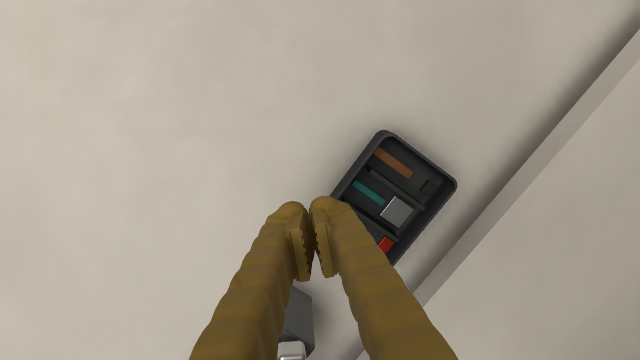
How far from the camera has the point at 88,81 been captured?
12.65 inches

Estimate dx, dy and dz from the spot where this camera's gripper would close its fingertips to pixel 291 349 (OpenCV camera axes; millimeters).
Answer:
(-18, 106, 62)

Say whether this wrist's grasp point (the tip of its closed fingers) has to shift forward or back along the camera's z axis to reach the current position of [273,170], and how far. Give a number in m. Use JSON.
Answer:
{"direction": "forward", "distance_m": 0.121}

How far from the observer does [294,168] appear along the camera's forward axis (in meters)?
0.353

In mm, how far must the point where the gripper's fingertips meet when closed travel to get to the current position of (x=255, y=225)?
148

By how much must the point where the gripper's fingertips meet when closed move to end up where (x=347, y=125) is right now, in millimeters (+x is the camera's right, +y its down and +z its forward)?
(32, -86, 114)

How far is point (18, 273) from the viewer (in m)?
0.364

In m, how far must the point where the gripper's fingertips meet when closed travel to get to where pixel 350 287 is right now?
0.090

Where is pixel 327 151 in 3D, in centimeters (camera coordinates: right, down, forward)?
(0.7, -2.8, 35.1)

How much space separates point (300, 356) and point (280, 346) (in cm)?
1.9

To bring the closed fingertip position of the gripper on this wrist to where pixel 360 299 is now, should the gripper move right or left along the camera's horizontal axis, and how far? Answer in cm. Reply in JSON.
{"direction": "right", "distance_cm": 1.9}

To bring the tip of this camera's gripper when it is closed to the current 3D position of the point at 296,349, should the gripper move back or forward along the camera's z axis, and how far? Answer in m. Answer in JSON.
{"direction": "forward", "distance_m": 0.063}

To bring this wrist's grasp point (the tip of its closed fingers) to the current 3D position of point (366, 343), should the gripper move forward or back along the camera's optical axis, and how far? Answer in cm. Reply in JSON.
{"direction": "back", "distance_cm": 10.6}

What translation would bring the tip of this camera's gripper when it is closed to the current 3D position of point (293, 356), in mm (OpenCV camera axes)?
(-16, 109, 57)

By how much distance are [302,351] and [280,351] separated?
0.018m

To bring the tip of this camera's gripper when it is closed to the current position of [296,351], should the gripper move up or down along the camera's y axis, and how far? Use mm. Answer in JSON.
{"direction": "down", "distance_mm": 107}

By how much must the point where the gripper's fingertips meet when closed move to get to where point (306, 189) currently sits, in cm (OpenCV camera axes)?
(-0.8, -2.4, 12.8)

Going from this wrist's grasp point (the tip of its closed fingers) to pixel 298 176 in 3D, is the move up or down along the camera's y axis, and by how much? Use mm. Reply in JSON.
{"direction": "up", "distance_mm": 37}

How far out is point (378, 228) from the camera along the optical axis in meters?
0.345

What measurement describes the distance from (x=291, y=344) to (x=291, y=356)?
0.037 feet
